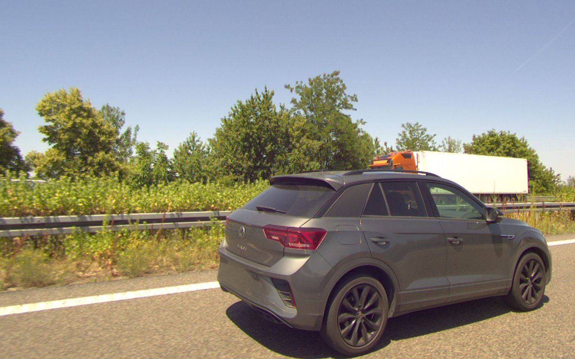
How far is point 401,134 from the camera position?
47.5m

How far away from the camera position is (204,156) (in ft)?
110

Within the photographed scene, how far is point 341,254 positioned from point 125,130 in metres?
37.6

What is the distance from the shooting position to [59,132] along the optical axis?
27.6 meters

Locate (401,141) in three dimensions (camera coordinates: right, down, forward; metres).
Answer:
(13.38, -4.34, 47.21)

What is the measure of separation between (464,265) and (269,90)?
30.8m

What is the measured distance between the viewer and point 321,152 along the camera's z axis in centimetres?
4019

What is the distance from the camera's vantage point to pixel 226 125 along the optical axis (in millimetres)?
37983

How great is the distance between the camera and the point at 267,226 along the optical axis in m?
3.05

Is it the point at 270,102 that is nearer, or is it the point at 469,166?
the point at 469,166

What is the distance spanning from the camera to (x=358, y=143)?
41.2 meters

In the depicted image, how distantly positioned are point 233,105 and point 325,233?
33.5 metres

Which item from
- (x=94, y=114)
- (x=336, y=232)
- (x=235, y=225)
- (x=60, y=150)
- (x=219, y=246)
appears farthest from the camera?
(x=94, y=114)

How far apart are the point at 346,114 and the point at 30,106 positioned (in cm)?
2671

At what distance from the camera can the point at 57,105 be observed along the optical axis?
28.2 meters

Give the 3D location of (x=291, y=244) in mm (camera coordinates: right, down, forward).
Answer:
(34, 480, 3082)

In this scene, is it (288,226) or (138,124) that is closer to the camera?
(288,226)

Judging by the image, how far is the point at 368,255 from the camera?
3500 mm

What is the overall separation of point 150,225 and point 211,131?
38.1m

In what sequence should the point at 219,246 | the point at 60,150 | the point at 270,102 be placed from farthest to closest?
the point at 270,102, the point at 60,150, the point at 219,246

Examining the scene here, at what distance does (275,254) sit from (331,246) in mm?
504

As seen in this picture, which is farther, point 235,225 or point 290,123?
point 290,123

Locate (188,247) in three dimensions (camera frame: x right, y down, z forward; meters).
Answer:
(-0.66, 0.44, 2.66)
